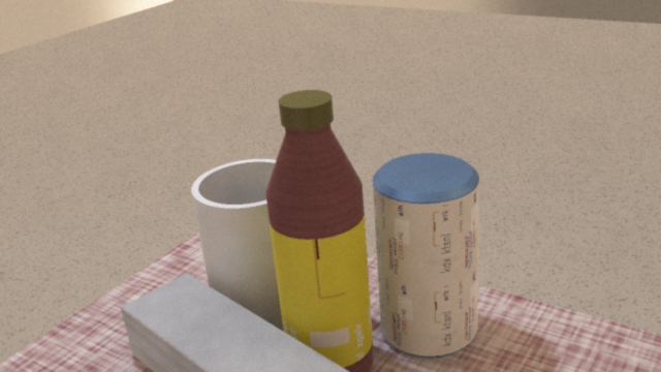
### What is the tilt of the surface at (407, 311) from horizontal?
approximately 90°

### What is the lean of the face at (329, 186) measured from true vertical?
approximately 23°

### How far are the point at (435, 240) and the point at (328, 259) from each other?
approximately 0.066 metres

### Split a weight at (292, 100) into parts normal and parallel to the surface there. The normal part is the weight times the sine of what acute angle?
approximately 90°

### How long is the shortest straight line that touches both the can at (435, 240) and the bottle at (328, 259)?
approximately 0.010 metres

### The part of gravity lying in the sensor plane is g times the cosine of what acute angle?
approximately 26°

